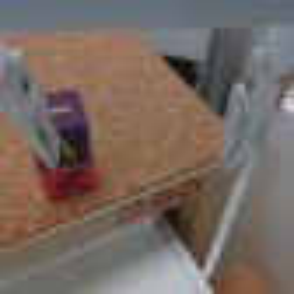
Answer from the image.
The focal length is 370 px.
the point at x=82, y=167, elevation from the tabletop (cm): 2.6
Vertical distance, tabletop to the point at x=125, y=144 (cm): 0.0
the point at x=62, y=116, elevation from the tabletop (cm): 7.0
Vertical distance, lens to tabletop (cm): 22.9
